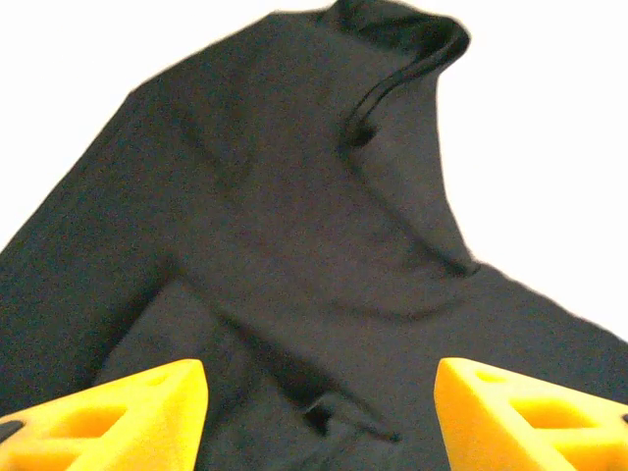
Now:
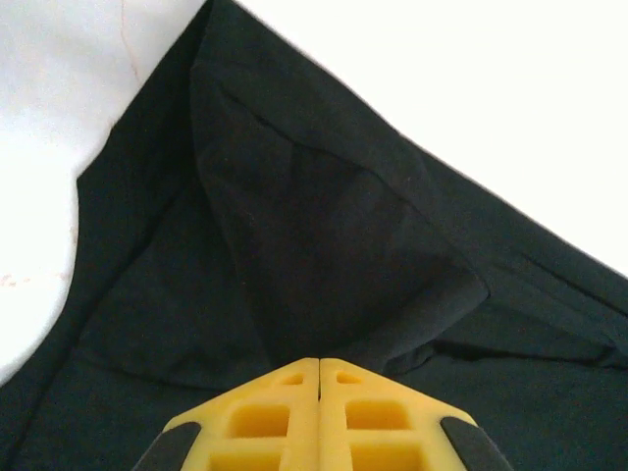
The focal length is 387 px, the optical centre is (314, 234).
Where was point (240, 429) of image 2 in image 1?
on the gripper
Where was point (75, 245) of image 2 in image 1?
out of view
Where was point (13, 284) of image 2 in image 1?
out of view
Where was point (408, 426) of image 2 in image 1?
on the gripper
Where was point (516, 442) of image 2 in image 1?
out of view
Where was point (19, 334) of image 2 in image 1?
out of view
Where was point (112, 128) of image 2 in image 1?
out of view
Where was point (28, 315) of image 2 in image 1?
out of view
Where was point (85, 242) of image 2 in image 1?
out of view
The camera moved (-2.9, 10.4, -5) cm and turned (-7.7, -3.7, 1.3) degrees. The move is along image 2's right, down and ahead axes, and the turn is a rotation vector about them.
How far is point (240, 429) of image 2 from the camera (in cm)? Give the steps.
Same point in image 1: it moves with the camera, so can't triangulate
Estimated depth ≈ 6.9 cm
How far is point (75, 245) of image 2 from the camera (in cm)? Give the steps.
Same point in image 1: out of view, so can't triangulate
Estimated depth ≈ 19.8 cm
